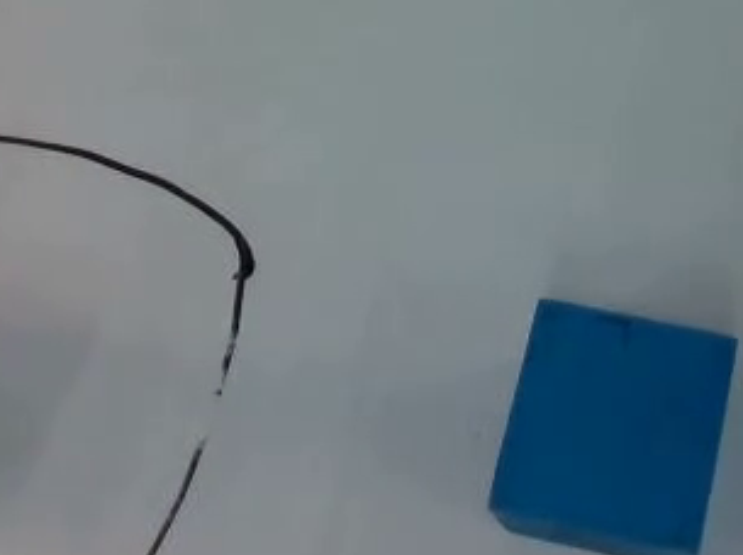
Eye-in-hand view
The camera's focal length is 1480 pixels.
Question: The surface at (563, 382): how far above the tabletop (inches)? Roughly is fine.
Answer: 2 in

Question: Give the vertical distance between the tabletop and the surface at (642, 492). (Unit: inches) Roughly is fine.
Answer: 2 in

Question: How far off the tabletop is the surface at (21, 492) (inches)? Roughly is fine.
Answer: 0 in

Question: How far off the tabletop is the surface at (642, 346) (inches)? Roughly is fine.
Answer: 2 in

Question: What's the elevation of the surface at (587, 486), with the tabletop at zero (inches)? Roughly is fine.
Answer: 2 in

